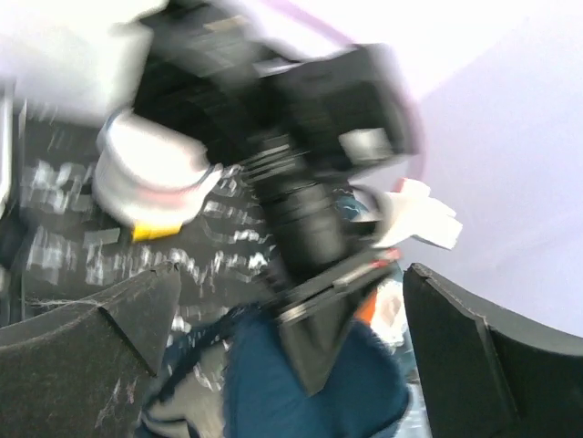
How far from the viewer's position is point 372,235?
29.5 cm

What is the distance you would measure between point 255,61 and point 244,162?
0.195 feet

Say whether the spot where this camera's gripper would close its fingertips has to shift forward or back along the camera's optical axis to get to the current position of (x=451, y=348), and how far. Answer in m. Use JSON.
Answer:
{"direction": "back", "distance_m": 0.052}

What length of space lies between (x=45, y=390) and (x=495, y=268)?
832 mm

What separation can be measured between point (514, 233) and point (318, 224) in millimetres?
625

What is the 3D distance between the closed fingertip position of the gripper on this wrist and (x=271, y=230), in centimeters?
13.1

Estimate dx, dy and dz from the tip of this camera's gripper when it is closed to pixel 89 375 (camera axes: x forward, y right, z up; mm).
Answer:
(-61, -44, -15)

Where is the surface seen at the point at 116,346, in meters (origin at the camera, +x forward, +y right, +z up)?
(0.099, -0.043, -0.032)

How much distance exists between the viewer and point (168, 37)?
0.657 feet

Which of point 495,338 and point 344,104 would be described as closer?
point 495,338

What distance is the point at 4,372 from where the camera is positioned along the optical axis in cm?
6.4

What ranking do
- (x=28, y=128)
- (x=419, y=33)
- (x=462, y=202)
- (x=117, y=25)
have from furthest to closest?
(x=462, y=202)
(x=419, y=33)
(x=28, y=128)
(x=117, y=25)

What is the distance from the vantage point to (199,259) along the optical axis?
657mm

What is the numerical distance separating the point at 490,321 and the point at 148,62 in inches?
7.51

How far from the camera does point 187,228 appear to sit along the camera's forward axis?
674 millimetres

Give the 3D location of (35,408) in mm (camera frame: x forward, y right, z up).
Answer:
(71, -45, -33)

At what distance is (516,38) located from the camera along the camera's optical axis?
73.7cm

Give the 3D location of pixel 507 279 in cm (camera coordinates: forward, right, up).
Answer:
(74.5, 42.2, -11.8)

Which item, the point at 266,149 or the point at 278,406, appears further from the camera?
the point at 278,406

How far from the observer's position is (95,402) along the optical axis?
9.0cm

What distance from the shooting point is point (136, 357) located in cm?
11.1

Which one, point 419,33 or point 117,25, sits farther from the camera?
point 419,33

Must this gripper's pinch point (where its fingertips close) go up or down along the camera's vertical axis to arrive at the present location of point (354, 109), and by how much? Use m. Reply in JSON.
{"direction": "up", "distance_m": 0.081}

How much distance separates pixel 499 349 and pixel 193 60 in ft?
0.613

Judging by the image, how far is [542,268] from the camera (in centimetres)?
69.6

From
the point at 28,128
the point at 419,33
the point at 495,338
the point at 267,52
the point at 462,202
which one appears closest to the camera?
the point at 495,338

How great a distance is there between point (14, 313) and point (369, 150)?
465 mm
